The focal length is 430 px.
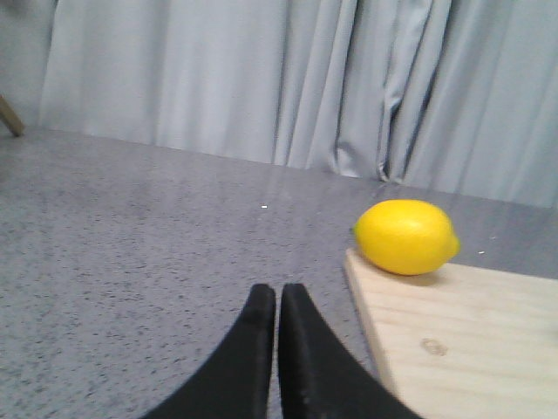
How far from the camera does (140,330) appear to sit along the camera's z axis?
0.285 meters

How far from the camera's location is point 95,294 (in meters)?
0.311

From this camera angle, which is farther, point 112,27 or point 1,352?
point 112,27

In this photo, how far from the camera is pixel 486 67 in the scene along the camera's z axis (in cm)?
72.9

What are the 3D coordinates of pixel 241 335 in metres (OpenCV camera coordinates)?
(-0.008, 0.029, 0.086)

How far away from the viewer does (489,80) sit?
739 mm

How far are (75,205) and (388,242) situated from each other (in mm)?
312

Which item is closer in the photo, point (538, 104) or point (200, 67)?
point (200, 67)

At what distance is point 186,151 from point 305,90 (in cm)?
21.6

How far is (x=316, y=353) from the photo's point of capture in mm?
80

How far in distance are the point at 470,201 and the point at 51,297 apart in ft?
2.159

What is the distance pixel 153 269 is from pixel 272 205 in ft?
0.716

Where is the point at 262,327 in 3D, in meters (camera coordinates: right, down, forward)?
(-0.003, 0.028, 0.089)

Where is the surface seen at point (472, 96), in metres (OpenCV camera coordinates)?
(0.331, -0.163, 0.741)

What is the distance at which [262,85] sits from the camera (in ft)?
2.232

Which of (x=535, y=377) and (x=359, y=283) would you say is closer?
(x=535, y=377)

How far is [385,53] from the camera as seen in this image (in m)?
0.660

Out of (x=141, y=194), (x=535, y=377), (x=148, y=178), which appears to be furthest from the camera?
(x=148, y=178)

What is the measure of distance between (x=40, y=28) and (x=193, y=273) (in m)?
0.479

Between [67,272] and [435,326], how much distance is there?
28.0cm

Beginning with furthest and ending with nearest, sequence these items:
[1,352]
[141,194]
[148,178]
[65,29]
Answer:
[65,29], [148,178], [141,194], [1,352]

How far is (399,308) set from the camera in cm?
33.7

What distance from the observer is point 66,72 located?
2.099ft
